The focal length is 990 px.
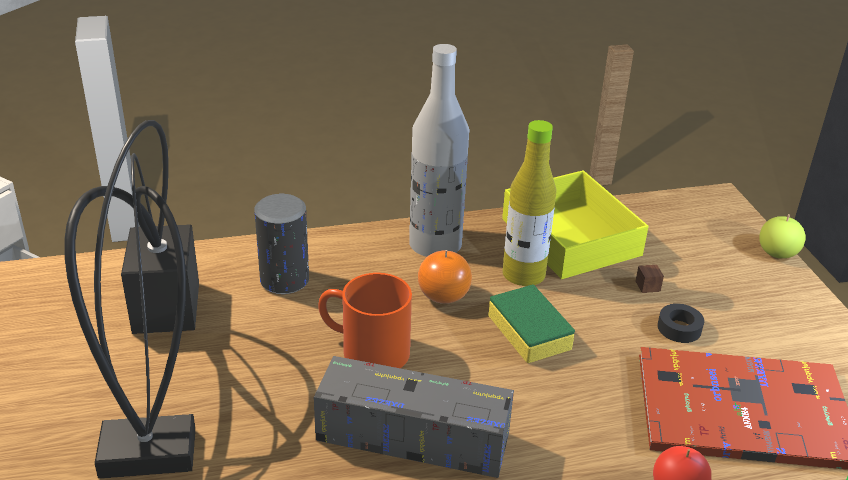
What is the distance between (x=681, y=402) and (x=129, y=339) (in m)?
0.676

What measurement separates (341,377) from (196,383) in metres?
0.198

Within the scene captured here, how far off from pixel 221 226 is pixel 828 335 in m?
2.138

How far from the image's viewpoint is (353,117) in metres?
3.678

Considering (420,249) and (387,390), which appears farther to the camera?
(420,249)

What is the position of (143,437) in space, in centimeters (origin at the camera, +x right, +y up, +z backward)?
(-30.0, -21.1, -105.4)

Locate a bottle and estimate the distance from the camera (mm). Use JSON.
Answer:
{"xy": [531, 211], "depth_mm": 1274}

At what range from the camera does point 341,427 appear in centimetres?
107.9

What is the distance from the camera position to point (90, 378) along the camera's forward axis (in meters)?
1.171

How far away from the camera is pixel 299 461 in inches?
42.37

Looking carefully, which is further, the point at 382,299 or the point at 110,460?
the point at 382,299

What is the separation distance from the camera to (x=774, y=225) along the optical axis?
1391 mm

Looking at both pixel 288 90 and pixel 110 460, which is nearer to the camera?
pixel 110 460

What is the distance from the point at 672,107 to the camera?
3.827 m

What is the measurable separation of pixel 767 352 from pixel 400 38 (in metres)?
3.240

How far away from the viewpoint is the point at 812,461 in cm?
109.0

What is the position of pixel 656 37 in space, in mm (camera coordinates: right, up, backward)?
(1032, 899, -4374)

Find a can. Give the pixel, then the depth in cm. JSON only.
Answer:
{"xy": [282, 243], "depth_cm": 126.0}

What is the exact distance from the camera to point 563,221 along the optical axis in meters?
1.471
